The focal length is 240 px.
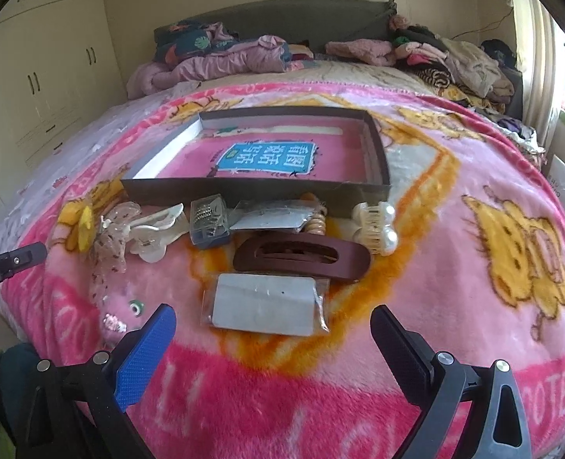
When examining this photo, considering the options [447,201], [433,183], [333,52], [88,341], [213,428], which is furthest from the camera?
[333,52]

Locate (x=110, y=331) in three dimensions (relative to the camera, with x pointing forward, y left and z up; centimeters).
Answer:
(12.7, 12.3, -7.2)

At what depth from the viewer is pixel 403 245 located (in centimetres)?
18.5

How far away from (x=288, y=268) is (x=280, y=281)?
0.011 meters

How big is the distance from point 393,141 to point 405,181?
12.4 centimetres

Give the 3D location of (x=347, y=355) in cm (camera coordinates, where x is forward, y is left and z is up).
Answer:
(13.3, -4.2, -7.9)

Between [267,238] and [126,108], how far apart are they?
4.397 ft

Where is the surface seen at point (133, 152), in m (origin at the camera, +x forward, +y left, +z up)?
(0.398, 0.299, 0.161)

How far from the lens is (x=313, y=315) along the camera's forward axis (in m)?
0.147

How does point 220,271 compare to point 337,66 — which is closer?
point 220,271

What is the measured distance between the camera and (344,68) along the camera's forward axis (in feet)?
3.467

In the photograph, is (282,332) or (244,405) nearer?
(244,405)

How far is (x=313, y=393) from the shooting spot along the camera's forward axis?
118mm

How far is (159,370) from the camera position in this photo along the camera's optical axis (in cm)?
13.3

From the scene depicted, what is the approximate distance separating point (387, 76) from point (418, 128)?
814 millimetres

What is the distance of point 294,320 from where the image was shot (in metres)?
0.147

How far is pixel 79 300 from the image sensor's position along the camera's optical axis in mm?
172

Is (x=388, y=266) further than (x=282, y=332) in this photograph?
Yes

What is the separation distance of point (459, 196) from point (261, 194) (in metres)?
0.231

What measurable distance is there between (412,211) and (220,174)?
22.3cm

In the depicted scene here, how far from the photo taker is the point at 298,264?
165 millimetres

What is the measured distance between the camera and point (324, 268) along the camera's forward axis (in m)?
0.160

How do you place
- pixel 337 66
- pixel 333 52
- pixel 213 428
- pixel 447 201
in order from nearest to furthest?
pixel 213 428
pixel 447 201
pixel 337 66
pixel 333 52
